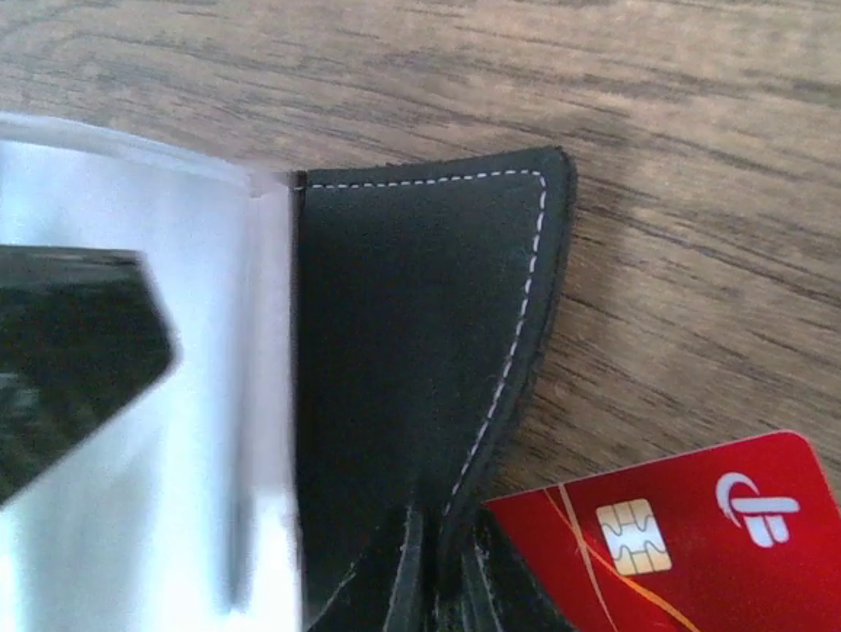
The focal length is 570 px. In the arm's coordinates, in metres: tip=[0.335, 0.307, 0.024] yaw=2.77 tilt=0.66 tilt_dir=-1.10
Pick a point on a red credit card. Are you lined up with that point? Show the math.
Red credit card: pixel (704, 565)
Where the gripper would land, going straight down: (438, 541)
Offset right in the picture ≈ 0.040 m
Offset up in the picture ≈ 0.002 m
Picture right, in the arm's axes = (cos(yaw), sin(yaw)) = (cos(2.77), sin(2.77)) = (-0.932, 0.363)
Picture up, in the arm's axes = (-sin(yaw), cos(yaw)) = (-0.363, -0.932)
Move = offset right × picture right + offset up × picture up = 0.040 × (-0.932, 0.363) + 0.002 × (-0.363, -0.932) = (-0.038, 0.013) m
Goal = tip + move = (0.335, 0.307) + (-0.038, 0.013) = (0.297, 0.320) m
Distance to move = √((-0.038)² + 0.013²) = 0.040 m
Lined up (within 0.02 m)? 0.040 ≥ 0.02, so no
